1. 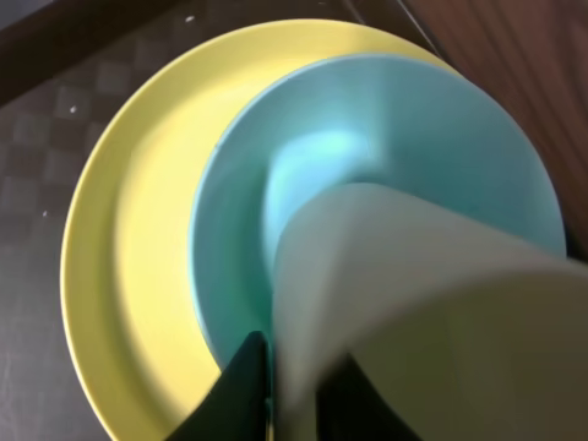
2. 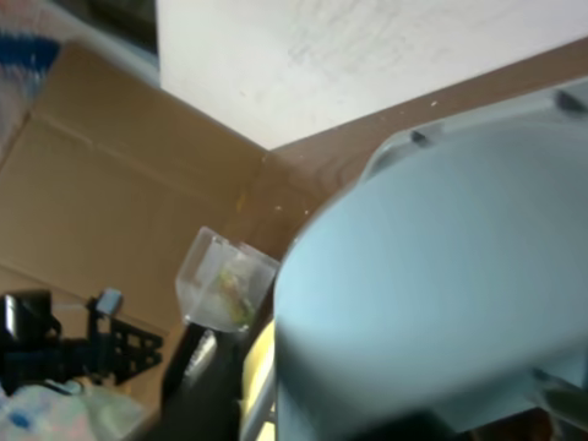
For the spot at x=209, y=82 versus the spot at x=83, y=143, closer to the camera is the spot at x=209, y=82.
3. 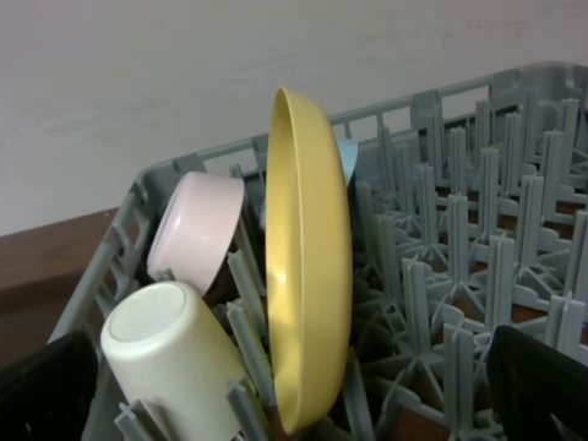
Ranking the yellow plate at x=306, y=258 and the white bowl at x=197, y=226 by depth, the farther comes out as the white bowl.
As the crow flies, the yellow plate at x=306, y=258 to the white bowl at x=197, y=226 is 18.1 cm.
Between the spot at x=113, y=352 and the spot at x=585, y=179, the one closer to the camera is the spot at x=113, y=352.
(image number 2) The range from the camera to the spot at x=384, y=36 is 41.2 cm.
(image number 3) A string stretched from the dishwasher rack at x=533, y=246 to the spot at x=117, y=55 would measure 53.6 cm.
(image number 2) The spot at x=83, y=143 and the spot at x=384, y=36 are 89.7 cm apart.
